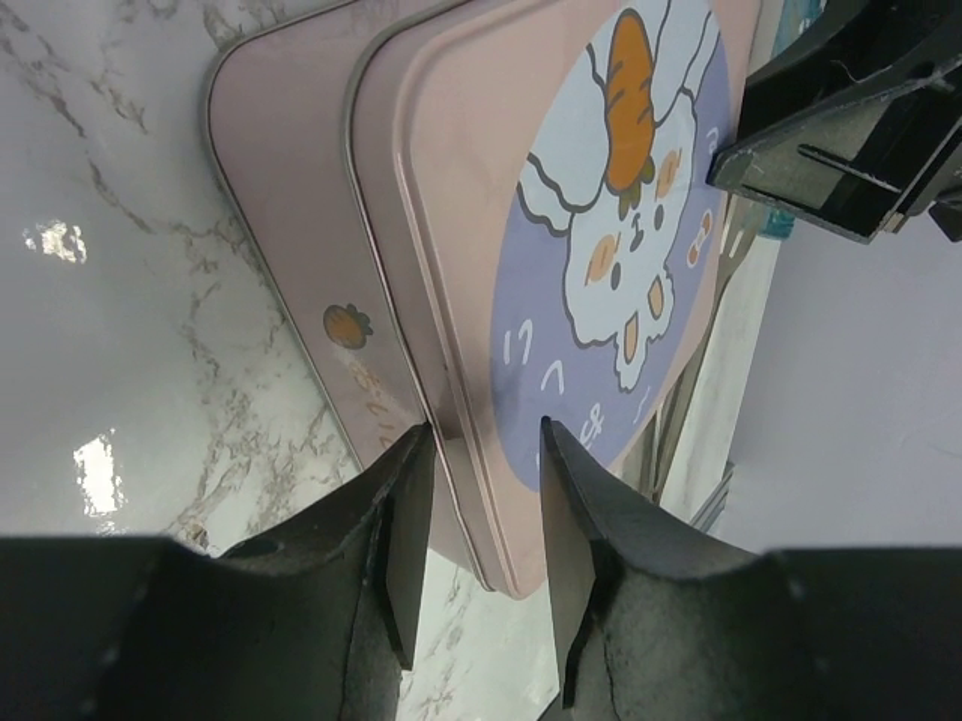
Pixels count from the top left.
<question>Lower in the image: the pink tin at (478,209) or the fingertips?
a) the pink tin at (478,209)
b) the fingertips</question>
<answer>b</answer>
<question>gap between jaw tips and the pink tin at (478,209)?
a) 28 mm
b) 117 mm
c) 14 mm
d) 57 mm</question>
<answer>d</answer>
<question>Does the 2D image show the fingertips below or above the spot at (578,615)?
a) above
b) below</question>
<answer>a</answer>
